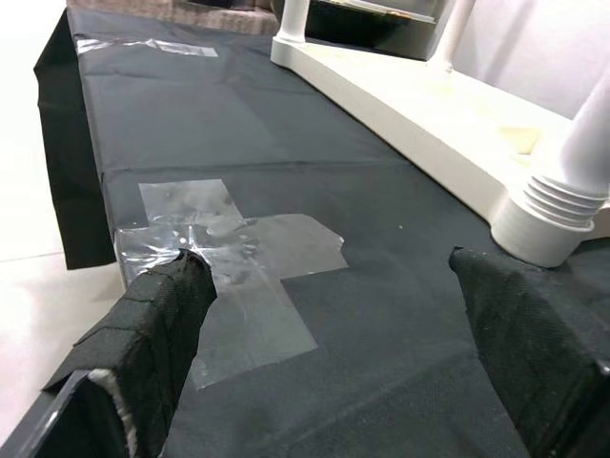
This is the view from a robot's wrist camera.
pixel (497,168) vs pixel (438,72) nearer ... Pixel (497,168)
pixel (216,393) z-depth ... 14.7 cm
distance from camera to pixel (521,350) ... 7.4 cm
